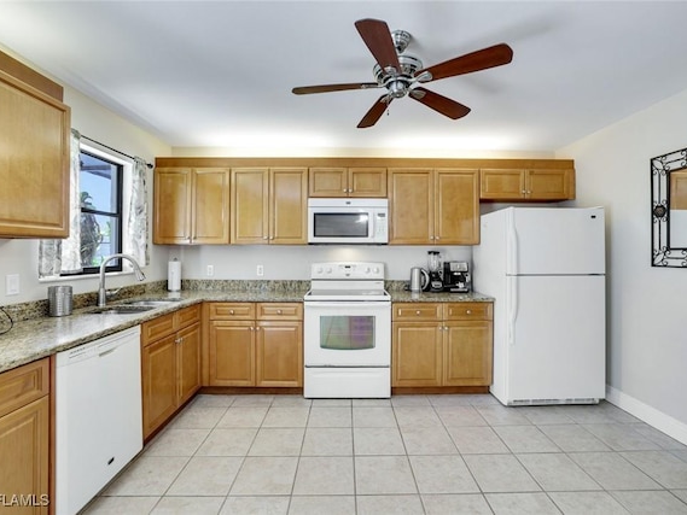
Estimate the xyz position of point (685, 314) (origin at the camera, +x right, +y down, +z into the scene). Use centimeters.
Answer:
(238, 39, 236)

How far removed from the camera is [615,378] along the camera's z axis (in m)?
2.96

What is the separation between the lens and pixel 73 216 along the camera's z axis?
7.99 feet

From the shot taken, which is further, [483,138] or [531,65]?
[483,138]

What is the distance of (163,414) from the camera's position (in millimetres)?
2551

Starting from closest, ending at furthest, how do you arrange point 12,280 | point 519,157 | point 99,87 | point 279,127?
1. point 12,280
2. point 99,87
3. point 279,127
4. point 519,157

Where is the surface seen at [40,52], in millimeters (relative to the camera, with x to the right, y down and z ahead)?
(-1774, -1204, 2096)

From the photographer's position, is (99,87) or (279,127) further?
(279,127)

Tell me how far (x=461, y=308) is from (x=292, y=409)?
174 cm

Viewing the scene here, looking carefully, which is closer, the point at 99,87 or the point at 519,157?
the point at 99,87

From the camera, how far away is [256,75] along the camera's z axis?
2.29 metres

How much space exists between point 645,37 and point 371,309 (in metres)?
2.52

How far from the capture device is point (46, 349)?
1.52 metres

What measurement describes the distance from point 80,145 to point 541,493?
3.76m

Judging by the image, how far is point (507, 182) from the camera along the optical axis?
3503mm

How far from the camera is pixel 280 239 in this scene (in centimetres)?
353

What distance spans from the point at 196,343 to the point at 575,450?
3.03 m

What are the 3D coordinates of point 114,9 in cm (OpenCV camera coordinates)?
(-109, -119, 170)

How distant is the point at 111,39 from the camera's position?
193 cm

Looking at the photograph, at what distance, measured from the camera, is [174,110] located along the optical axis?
9.36 feet

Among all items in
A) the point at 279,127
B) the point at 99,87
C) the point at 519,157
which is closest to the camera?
the point at 99,87

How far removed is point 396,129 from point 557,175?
1.75 meters

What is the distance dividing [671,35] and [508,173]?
5.68 feet
